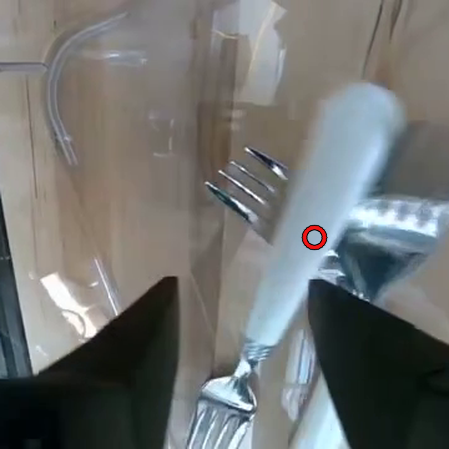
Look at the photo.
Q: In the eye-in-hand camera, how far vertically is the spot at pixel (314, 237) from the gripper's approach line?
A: up 11 mm
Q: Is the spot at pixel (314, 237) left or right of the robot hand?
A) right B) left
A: A)
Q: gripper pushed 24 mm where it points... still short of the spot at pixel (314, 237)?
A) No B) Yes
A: A)
